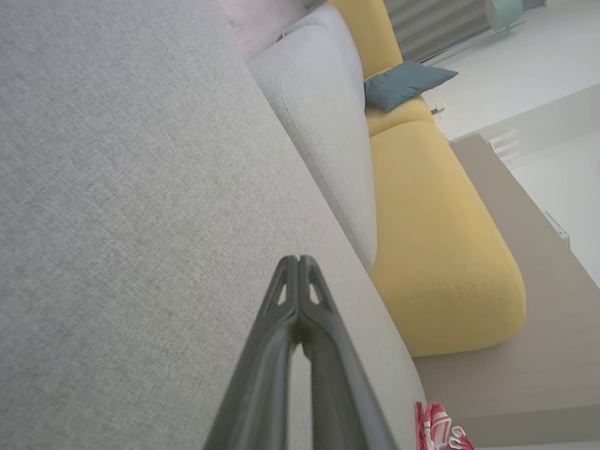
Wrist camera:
The depth gap between the surface at (31,162) and the farther blue pillow at (405,84) is 5 ft.
As far as I can tell, the surface at (569,132) is 6 ft from the camera.
The surface at (456,92) has a depth from the camera of 8 ft.
